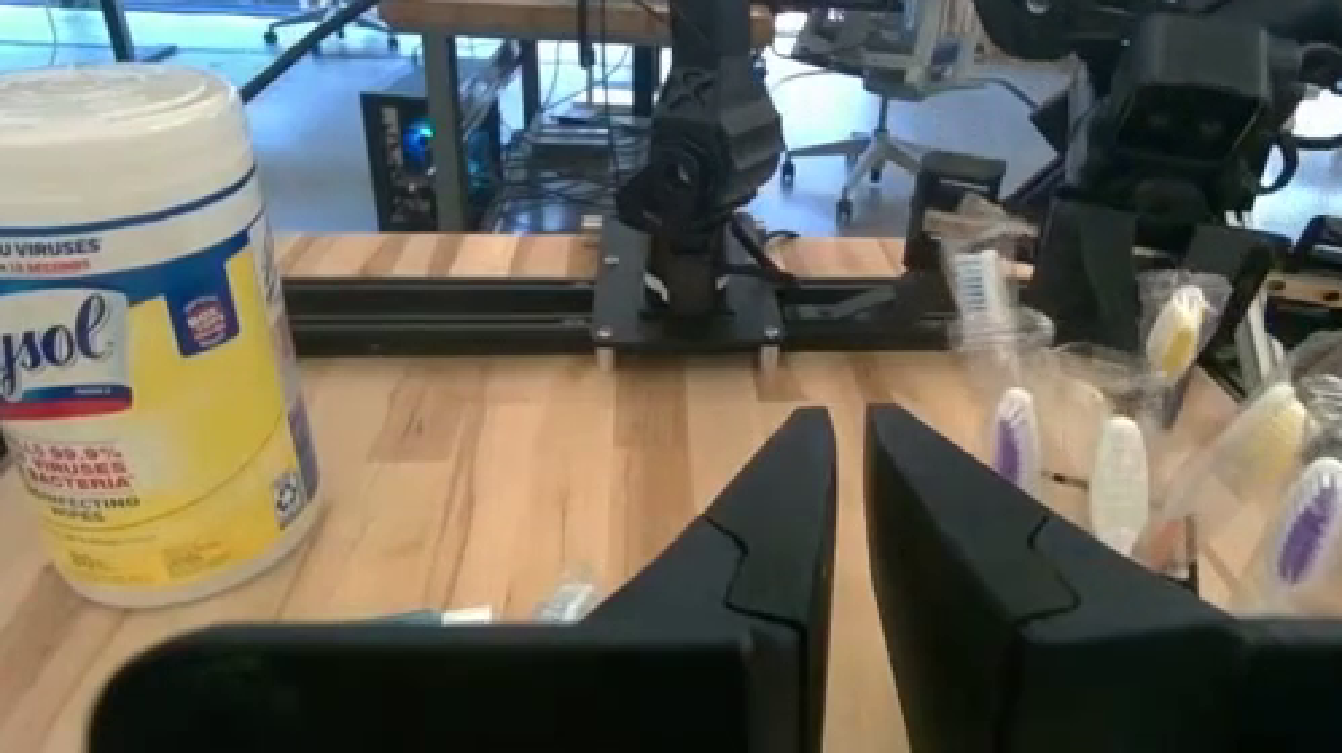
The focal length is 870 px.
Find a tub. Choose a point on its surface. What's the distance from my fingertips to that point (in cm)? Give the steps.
Where the fingertips would meet: at (855, 429), depth ≈ 11.0 cm
Tub: at (106, 324), depth ≈ 31.3 cm
Forward = object depth − fingertip depth = 31.3 − 11.0 = 20.3 cm
Right of the fingertips ≈ -25.3 cm
Down from the fingertips ≈ -0.2 cm
Total distance = √(forward² + right² + down²) = √(20.3² + (-25.3)² + (-0.2)²) = 32.4 cm
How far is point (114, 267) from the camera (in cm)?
30.6
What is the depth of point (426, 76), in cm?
176.1
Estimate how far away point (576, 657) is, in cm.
3.4
